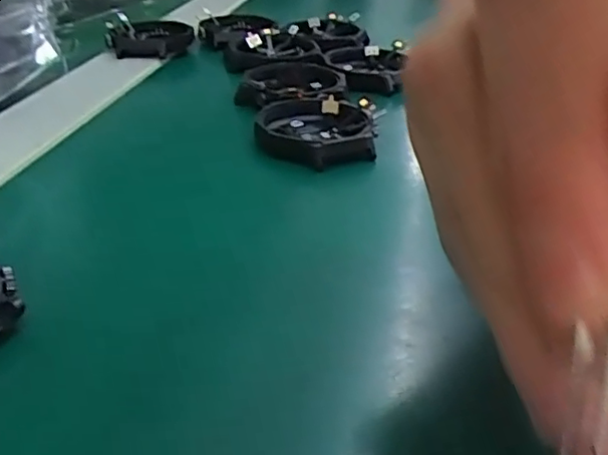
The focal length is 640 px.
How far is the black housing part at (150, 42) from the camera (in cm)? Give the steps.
Endpoints: (105, 38), (195, 38)
Physical size ≈ 5.4 cm
Size in pixels = 195 - 105 = 90 px
Distance = focal length · physical size / size in pixels = 640 · 5.4 / 90 = 38.4 cm
